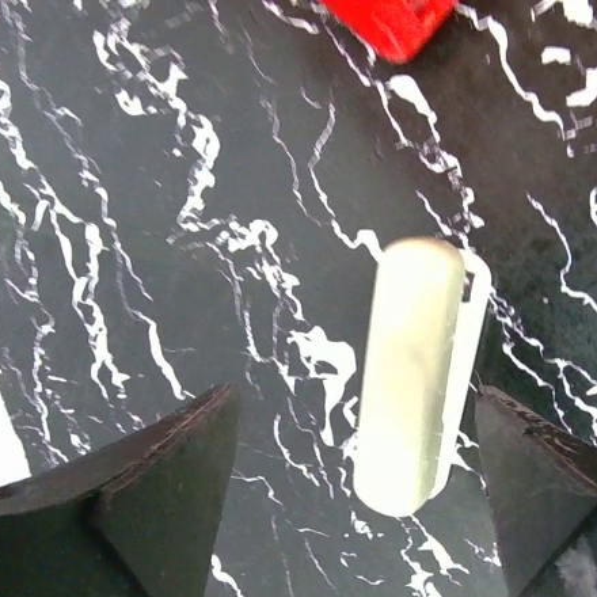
Please estimate the real-world length of the stapler at (x=414, y=373), taking its longest visible dimension. 4.1 inches, roughly.
